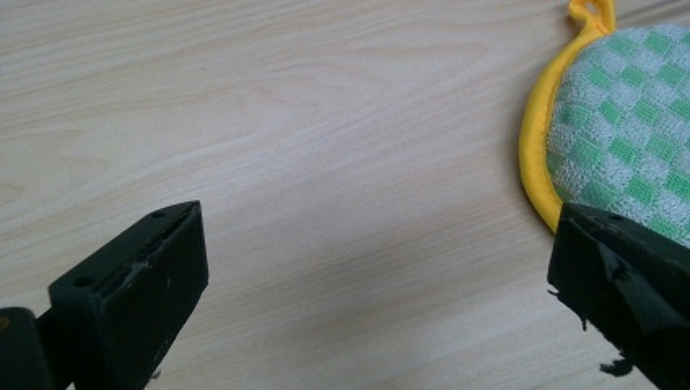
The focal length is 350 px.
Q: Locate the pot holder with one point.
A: column 625, row 138
